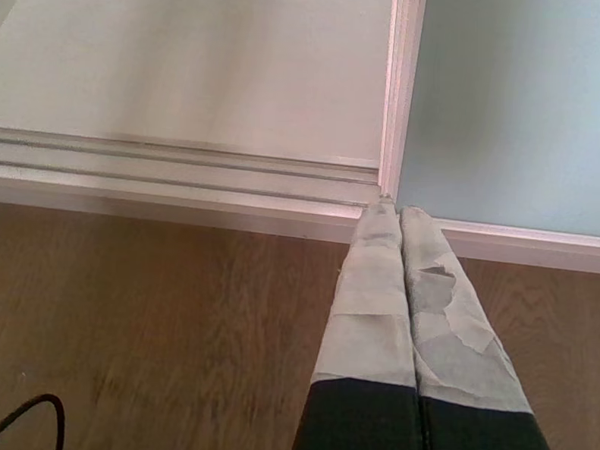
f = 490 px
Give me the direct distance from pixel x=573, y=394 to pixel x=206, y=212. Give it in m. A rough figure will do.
0.59
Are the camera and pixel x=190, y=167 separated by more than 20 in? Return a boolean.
True
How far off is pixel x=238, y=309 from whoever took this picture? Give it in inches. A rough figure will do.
29
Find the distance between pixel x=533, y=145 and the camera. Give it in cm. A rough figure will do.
51
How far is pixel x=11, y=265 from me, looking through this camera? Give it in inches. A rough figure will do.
32
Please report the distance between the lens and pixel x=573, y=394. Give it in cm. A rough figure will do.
62
